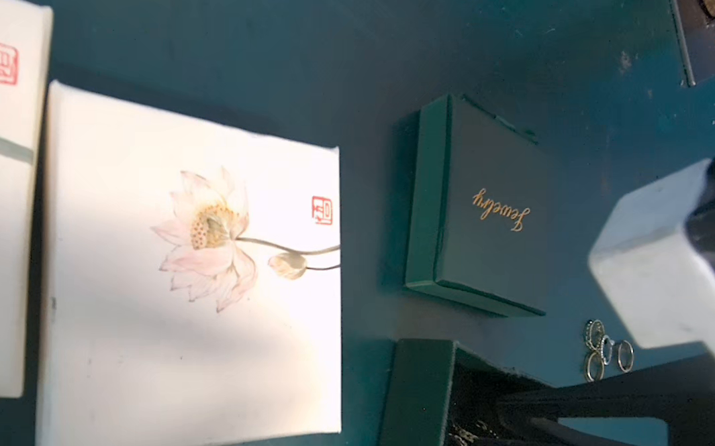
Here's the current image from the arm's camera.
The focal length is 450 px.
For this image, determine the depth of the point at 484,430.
Close to 206 millimeters.

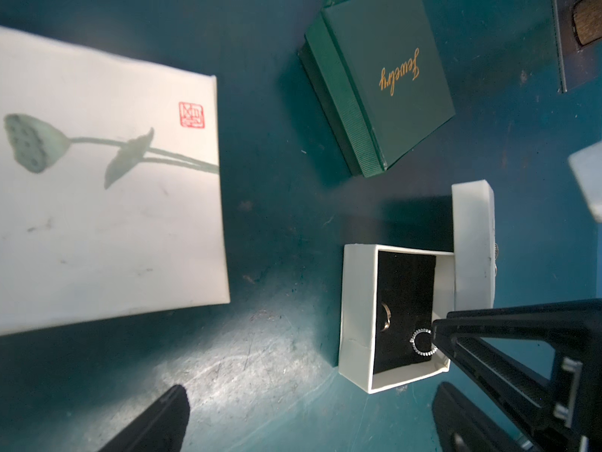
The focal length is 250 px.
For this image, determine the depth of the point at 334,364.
Close to 172 millimeters.

